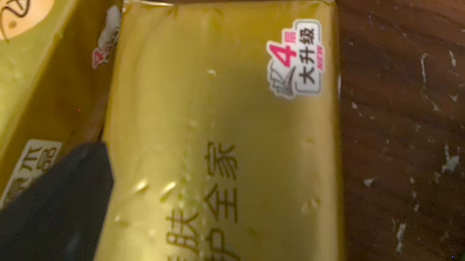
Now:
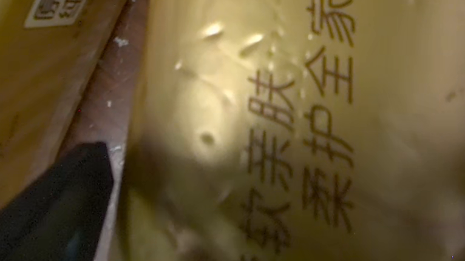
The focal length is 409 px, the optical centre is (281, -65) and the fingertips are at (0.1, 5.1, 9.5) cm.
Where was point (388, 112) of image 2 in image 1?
[262, 224]
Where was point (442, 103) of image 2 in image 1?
[301, 211]
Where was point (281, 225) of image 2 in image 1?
out of view
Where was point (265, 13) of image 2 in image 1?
[177, 165]
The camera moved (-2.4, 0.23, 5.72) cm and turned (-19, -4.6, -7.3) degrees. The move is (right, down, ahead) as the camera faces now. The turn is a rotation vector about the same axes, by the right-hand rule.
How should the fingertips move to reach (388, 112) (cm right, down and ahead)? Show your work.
In image 1: (262, 224)
Lens distortion: small
With the camera's turn undone = (262, 224) rotated by (19, 4.6, 7.3) degrees = (272, 52)
Shift in x = 272 − 388 = -116 px
Pixels from centre = 272 − 281 = -9 px
Depth = (focal length × move right − pixels from centre × move ahead) / shift = (409 × (-2.4) − (-9) × 5.72) / (-116) = (-981.6 − (-51.48)) / (-116) = -930.12 / (-116) = 8.0 cm
Right of the camera ≈ 2.1 cm
Down from the camera ≈ 3.2 cm
Offset = (right, down, depth) − fingertips = (2.1, 3.2, 8.0) − (0.1, 5.1, 9.5) = (2.0, -1.9, -1.5) cm
Between the fingers? no
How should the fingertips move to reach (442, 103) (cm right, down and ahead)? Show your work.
In image 1: (301, 211)
Lens distortion: small
With the camera's turn undone = (301, 211) rotated by (19, 4.6, 7.3) degrees = (307, 48)
Shift in x = 307 − 442 = -135 px
Pixels from centre = 307 − 281 = 26 px
Depth = (focal length × move right − pixels from centre × move ahead) / shift = (409 × (-2.4) − 26 × 5.72) / (-135) = (-981.6 − 148.72) / (-135) = -1130.32 / (-135) = 8.4 cm
Right of the camera ≈ 3.3 cm
Down from the camera ≈ 3.2 cm
Offset = (right, down, depth) − fingertips = (3.3, 3.2, 8.4) − (0.1, 5.1, 9.5) = (3.2, -1.9, -1.1) cm
Between the fingers? no
